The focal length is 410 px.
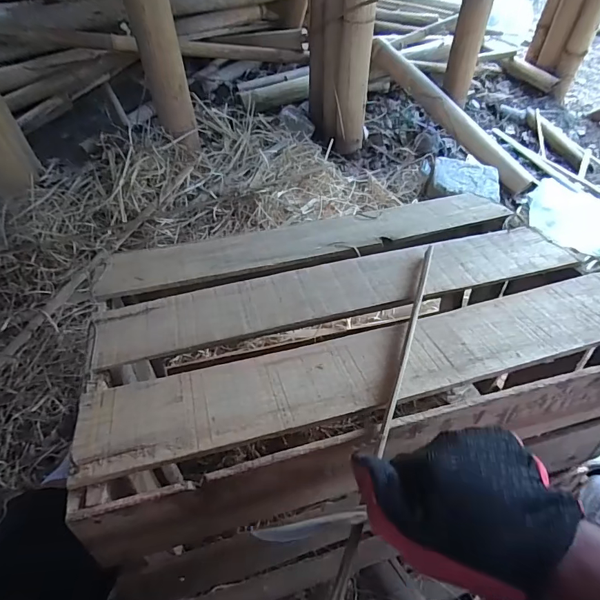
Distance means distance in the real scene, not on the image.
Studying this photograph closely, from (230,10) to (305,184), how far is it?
0.880 meters

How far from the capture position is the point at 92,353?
42.4cm

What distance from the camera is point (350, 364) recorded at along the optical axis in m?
0.401

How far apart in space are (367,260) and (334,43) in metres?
0.945

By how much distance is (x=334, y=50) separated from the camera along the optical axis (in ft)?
3.905

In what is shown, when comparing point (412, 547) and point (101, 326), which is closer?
point (412, 547)

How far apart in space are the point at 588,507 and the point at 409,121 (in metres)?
1.292

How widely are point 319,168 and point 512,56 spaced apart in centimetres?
115.7

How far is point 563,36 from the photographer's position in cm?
157.2

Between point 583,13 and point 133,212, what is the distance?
1716 millimetres

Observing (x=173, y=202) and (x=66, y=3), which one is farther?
(x=66, y=3)

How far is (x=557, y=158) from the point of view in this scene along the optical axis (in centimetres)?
139.2

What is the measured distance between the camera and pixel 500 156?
4.205 feet

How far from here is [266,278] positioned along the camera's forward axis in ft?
1.657

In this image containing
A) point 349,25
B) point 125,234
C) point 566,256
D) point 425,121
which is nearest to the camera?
point 566,256

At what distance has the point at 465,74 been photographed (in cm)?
148.3

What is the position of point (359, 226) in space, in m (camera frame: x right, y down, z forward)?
(0.086, -0.106, 0.594)

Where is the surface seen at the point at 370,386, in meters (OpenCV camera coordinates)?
(0.065, 0.079, 0.378)

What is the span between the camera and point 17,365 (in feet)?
2.651

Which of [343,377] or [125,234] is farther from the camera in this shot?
[125,234]

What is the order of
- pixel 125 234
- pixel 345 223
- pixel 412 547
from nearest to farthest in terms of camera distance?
pixel 412 547 < pixel 345 223 < pixel 125 234

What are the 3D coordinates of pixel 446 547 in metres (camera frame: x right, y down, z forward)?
(0.086, 0.145, 0.242)

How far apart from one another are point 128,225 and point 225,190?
257 millimetres
